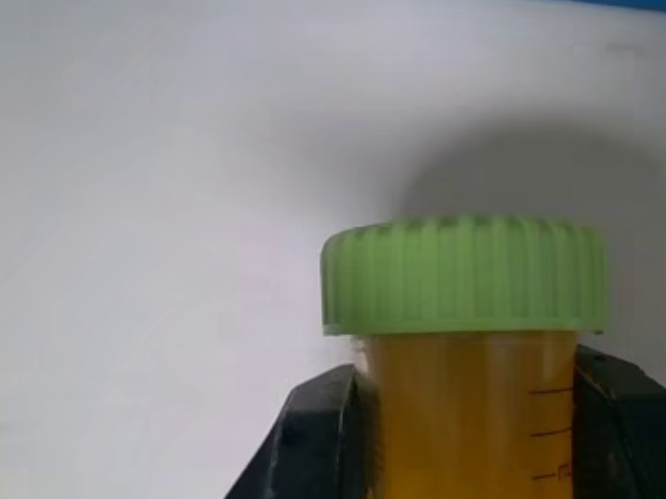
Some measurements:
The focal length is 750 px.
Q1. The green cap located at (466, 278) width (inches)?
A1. 0.5 in

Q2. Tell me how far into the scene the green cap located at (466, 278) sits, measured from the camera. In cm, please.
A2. 7.8 cm

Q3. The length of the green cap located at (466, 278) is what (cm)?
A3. 3.3 cm

